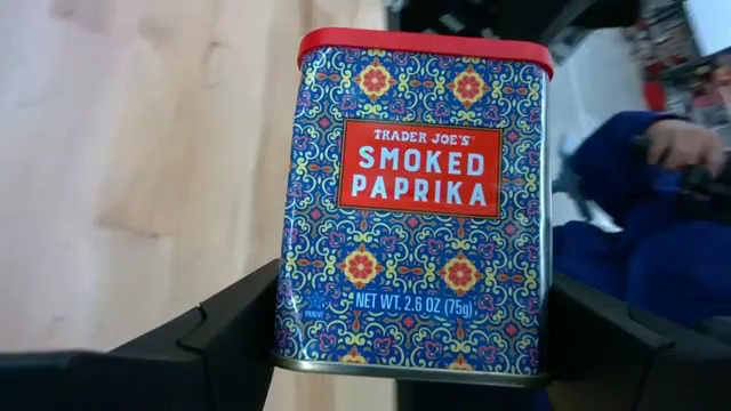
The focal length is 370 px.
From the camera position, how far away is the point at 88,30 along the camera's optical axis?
0.227 m

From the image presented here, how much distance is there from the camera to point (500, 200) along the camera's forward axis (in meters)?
0.082

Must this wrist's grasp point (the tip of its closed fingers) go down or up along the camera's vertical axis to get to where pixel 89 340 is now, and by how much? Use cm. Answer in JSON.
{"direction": "down", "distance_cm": 5.0}

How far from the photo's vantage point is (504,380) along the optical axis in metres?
0.075

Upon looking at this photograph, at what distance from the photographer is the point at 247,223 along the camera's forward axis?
265 mm

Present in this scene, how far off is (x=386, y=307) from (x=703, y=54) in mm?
5267

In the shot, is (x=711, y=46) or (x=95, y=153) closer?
(x=95, y=153)

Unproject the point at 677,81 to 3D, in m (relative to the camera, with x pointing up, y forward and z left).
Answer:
(1.357, 3.890, -3.287)

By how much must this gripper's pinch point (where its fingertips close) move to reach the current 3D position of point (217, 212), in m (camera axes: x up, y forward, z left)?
(0.016, 0.143, 0.114)

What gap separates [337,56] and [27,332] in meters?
0.208

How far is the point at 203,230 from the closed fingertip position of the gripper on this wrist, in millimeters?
180

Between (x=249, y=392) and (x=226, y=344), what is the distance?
0.057ft

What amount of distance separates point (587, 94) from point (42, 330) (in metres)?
3.997

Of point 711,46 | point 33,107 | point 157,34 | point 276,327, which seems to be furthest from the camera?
point 711,46

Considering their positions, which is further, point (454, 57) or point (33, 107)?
point (33, 107)

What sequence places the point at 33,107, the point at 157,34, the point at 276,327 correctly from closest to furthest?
the point at 276,327, the point at 33,107, the point at 157,34

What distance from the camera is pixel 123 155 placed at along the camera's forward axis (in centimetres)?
22.4

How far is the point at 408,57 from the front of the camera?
0.280ft

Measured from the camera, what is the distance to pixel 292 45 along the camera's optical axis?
1.093 ft

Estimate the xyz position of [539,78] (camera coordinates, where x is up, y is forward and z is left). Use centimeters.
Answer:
(3.0, 8.5, -3.9)

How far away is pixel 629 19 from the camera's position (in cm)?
20.4

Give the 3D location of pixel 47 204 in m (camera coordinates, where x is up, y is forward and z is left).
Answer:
(0.002, 0.195, 0.171)

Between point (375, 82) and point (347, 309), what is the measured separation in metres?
0.051

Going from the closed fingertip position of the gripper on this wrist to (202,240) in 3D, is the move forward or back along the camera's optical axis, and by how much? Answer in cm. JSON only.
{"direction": "forward", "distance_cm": 13.3}

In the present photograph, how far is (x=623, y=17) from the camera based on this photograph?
0.205 metres

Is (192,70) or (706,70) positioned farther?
(706,70)
